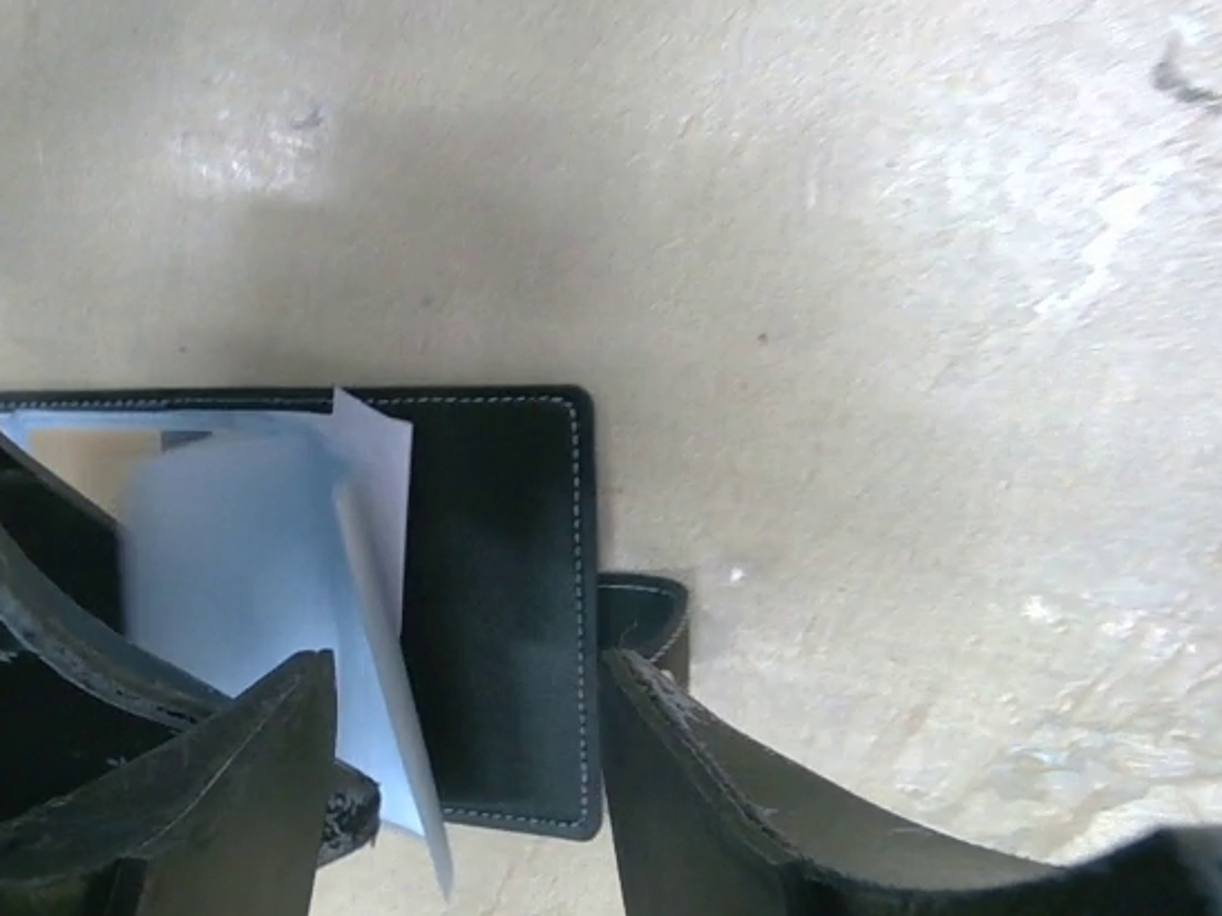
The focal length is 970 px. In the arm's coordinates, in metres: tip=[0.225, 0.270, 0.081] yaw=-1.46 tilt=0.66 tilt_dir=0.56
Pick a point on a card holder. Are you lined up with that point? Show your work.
Card holder: pixel (503, 485)
Going straight down, the gripper lands at: (556, 573)
Offset right in the picture ≈ -0.011 m
Offset up in the picture ≈ 0.018 m
Picture right, in the arm's axes = (cos(yaw), sin(yaw)) = (cos(-1.46), sin(-1.46)) = (0.111, -0.994)
Picture up, in the arm's axes = (-sin(yaw), cos(yaw)) = (0.994, 0.111)
Move = offset right × picture right + offset up × picture up = -0.011 × (0.111, -0.994) + 0.018 × (0.994, 0.111) = (0.017, 0.013) m
New position = tip + move = (0.225, 0.270) + (0.017, 0.013) = (0.242, 0.283) m
Length of the move = √(0.017² + 0.013²) = 0.021 m
Lined up (within 0.02 m)? 0.021 ≥ 0.02, so no
